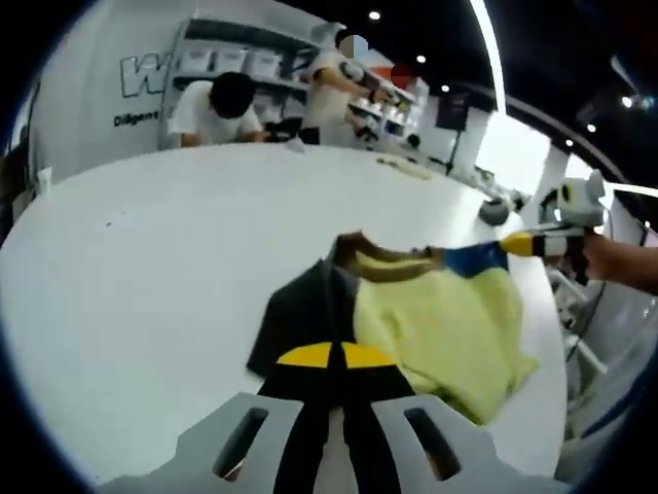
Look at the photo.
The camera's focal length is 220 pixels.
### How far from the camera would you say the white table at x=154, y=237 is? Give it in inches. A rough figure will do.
I'd estimate 8 inches.

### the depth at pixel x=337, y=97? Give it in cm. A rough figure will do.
Close to 121 centimetres.

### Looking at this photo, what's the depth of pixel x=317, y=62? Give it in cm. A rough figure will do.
Maybe 103 centimetres.

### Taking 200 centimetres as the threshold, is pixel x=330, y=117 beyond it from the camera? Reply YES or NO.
NO

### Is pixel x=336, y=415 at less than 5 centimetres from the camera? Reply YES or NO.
NO

